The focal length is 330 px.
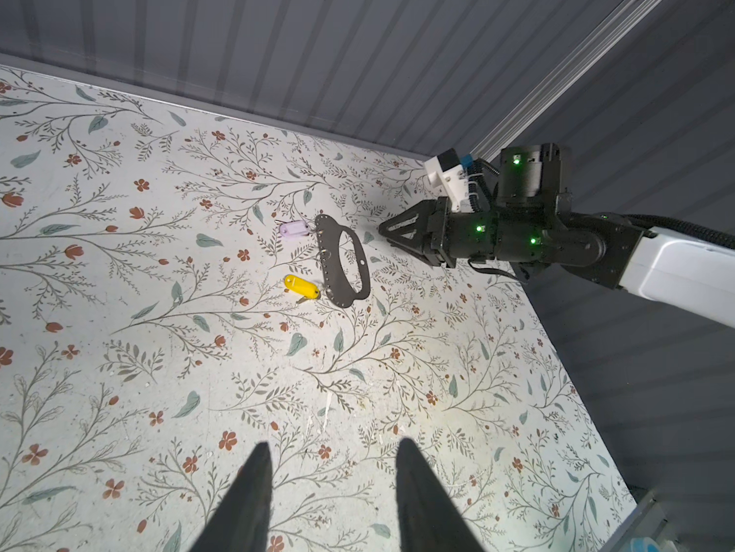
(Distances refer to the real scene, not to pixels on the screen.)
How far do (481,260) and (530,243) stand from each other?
0.188 ft

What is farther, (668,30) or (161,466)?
(668,30)

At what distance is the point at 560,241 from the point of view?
370 millimetres

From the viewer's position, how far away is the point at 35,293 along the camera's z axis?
0.878 feet

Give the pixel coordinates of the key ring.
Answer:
(329, 260)

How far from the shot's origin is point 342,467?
1.192ft

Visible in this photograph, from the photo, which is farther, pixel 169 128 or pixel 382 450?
pixel 169 128

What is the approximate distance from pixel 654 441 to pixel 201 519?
77.0 cm

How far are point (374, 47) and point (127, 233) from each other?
46.2 cm

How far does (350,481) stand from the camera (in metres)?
0.362

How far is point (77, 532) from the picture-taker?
0.743 ft

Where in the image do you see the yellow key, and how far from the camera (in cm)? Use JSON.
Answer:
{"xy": [301, 285], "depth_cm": 43.4}

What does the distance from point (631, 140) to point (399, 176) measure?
1.411 feet

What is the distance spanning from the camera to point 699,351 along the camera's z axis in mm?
614

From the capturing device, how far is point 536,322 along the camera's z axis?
28.41 inches

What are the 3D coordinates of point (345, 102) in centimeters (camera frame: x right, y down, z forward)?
(-4.5, -30.7, 61.7)

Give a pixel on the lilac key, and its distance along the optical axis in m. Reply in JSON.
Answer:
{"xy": [293, 229], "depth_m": 0.467}

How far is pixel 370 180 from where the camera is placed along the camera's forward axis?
629 millimetres

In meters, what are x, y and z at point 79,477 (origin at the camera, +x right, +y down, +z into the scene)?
(-0.227, 0.148, 0.239)

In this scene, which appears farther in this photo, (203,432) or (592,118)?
(592,118)
